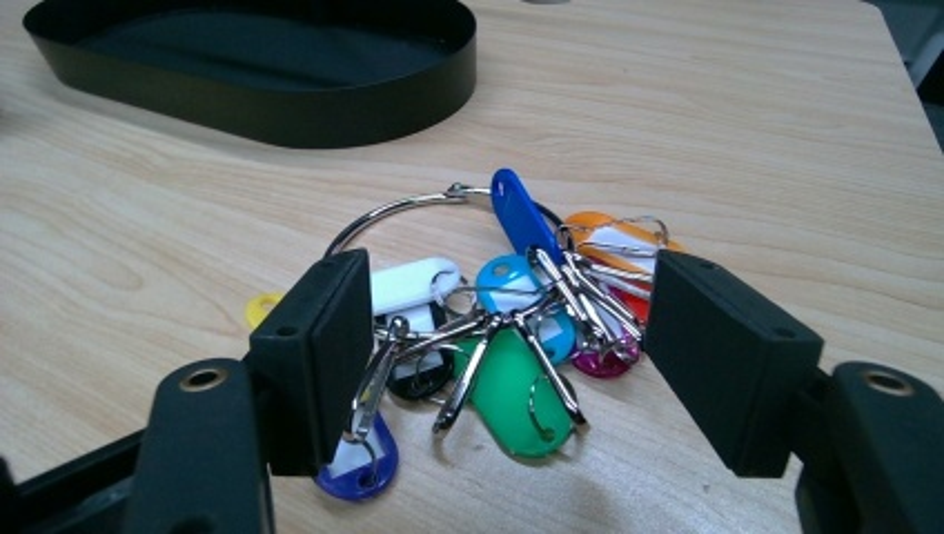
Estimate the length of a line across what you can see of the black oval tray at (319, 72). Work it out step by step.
Actual size ~ 24.7 cm
Edges: (54, 73), (475, 73)
Size in pixels = 475 - 54 = 421 px
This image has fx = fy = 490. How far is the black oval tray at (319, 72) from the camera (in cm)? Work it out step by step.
Depth = focal length * actual size / size in pixels = 490 * 24.7 / 421 = 28.7 cm
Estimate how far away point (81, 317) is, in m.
0.16
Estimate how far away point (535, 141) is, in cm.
23.9
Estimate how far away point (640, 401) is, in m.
0.14
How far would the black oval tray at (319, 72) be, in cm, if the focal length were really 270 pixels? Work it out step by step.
Depth = focal length * actual size / size in pixels = 270 * 24.7 / 421 = 15.8 cm
